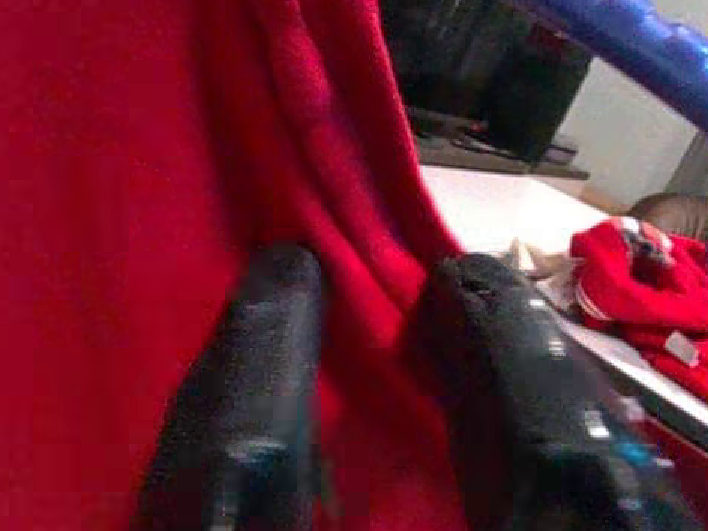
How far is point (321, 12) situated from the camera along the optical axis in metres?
0.077

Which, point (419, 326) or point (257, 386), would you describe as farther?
point (419, 326)

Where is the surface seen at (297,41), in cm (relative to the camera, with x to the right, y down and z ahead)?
(-0.8, -3.0, 7.9)

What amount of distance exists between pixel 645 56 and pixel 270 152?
0.052 metres

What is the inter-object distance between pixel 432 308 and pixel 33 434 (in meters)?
0.074

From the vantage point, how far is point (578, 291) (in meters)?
0.567

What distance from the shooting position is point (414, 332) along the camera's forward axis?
0.095 metres

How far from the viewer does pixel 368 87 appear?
0.083 meters

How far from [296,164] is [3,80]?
0.043 meters

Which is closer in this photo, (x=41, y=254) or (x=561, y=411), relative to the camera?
(x=561, y=411)

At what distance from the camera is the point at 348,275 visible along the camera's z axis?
9.2 cm

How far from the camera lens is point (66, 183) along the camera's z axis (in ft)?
0.296

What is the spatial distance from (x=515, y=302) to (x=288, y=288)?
0.029m

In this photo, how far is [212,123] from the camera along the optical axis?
0.291 feet

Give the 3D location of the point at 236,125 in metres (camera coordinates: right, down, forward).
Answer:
(-0.017, -0.021, 0.088)

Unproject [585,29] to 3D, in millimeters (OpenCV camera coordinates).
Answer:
(30, -31, 80)

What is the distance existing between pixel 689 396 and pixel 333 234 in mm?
527

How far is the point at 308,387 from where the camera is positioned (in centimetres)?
6.6

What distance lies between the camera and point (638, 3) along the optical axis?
78 mm

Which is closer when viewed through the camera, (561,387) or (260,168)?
(561,387)
